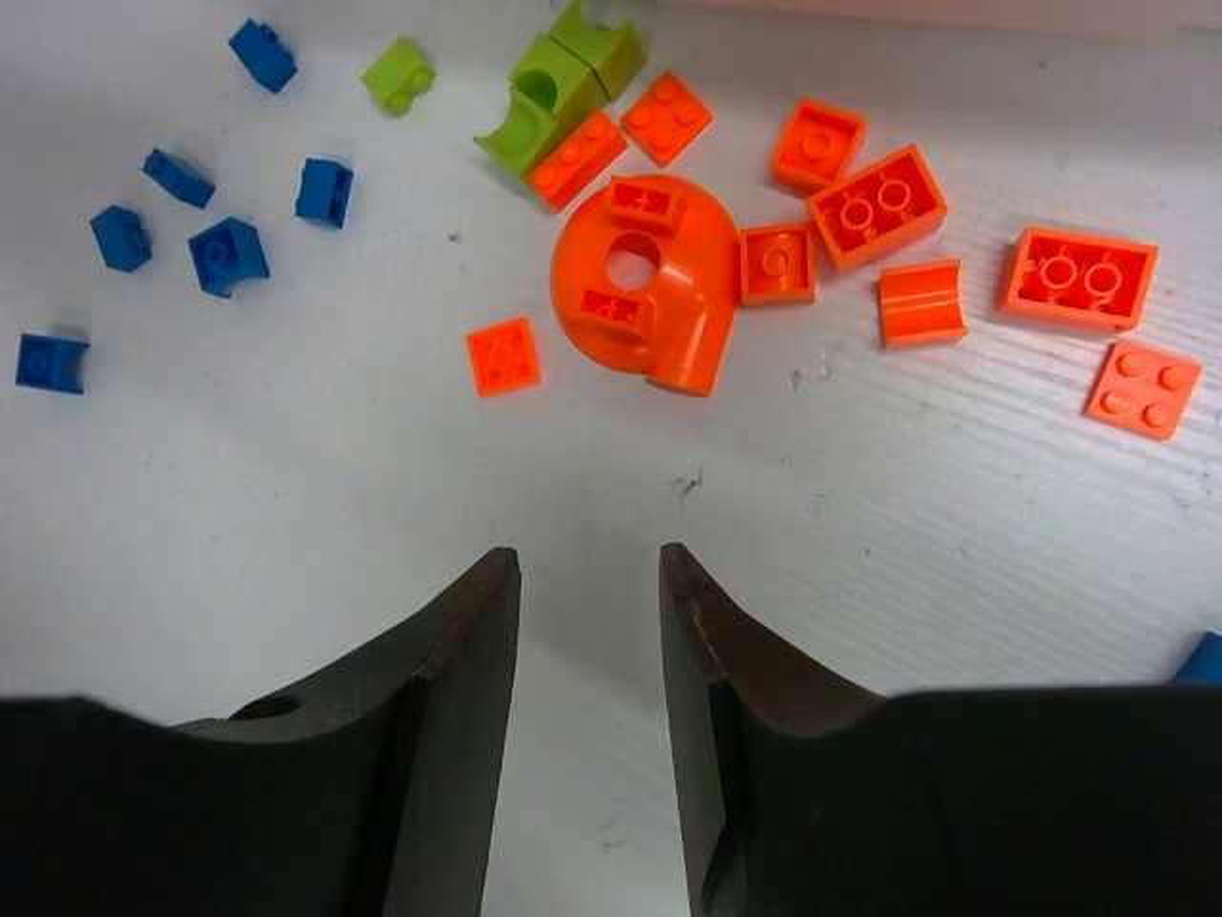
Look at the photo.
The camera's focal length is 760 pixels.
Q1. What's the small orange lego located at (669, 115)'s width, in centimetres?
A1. 1.6 centimetres

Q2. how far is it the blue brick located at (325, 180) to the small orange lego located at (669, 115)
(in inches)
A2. 3.6 inches

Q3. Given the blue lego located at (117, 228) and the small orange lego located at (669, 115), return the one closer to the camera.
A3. the small orange lego

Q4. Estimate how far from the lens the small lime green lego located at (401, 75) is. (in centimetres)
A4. 18.9 centimetres

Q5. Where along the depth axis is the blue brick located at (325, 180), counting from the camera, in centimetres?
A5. 19.6 centimetres

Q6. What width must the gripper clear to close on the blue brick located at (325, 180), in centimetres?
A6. 1.2 centimetres

